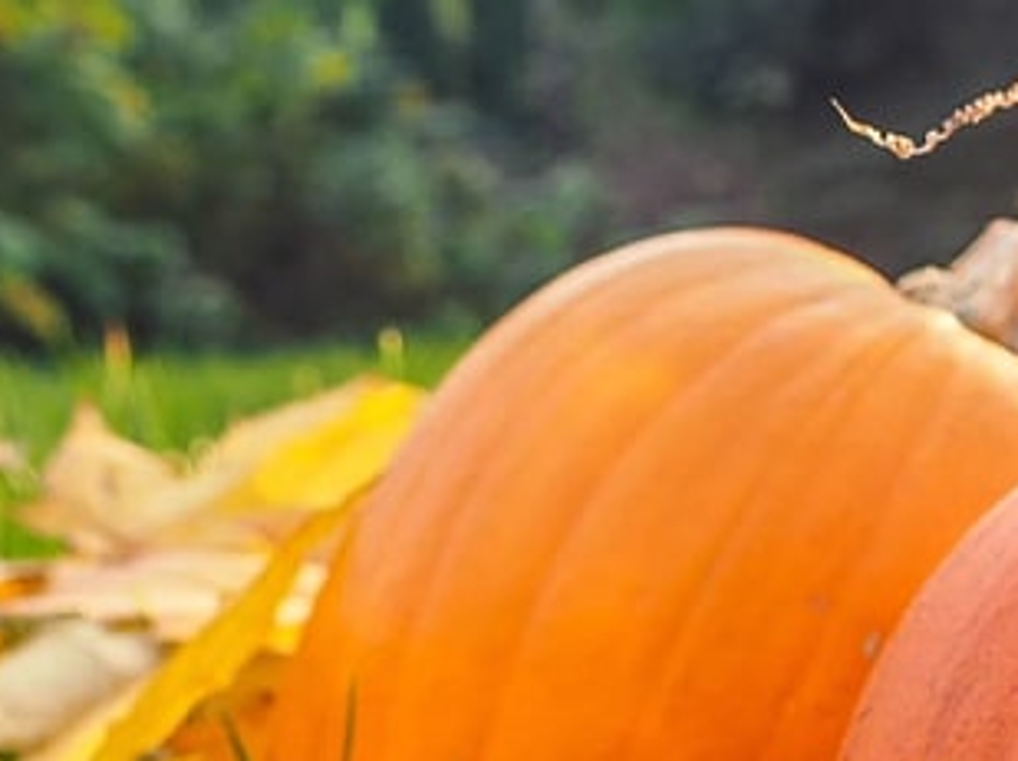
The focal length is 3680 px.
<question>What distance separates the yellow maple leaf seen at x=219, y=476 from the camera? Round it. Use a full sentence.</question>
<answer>Looking through the camera, the yellow maple leaf seen at x=219, y=476 is about 104 cm away.</answer>
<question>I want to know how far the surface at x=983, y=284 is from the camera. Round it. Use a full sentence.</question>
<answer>The camera is separated from the surface at x=983, y=284 by 87 cm.</answer>
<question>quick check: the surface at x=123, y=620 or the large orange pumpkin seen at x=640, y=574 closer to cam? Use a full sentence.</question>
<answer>Measured from the camera, the closer of the surface at x=123, y=620 and the large orange pumpkin seen at x=640, y=574 is the large orange pumpkin seen at x=640, y=574.</answer>
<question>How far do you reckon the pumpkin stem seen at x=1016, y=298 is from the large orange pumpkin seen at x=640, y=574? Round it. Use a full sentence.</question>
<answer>Measured in 3D, the distance from the pumpkin stem seen at x=1016, y=298 to the large orange pumpkin seen at x=640, y=574 is 13 cm.</answer>
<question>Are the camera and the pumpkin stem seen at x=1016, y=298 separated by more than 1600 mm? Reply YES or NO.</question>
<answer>NO</answer>
